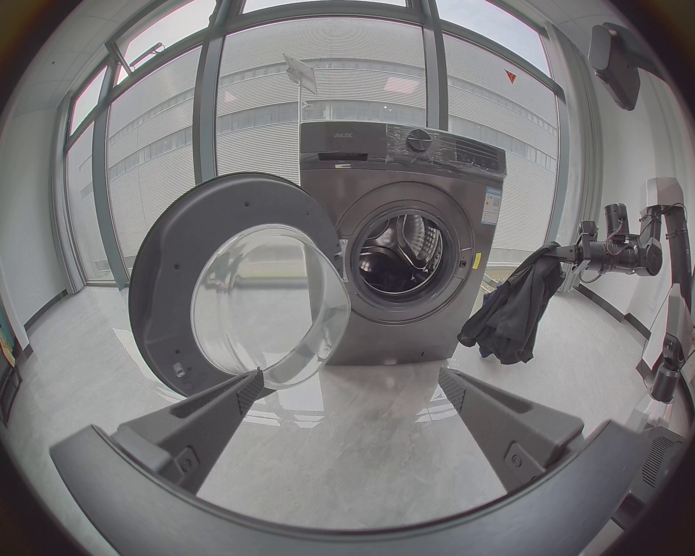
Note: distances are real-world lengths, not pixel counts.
Between the spot at pixel [380, 201] and the spot at pixel [236, 225], the distance is 0.352 m.
The distance from the spot at pixel [254, 236] to the spot at pixel [441, 166] is 0.462 m.
The spot at pixel [380, 201] is at a depth of 0.461 m.
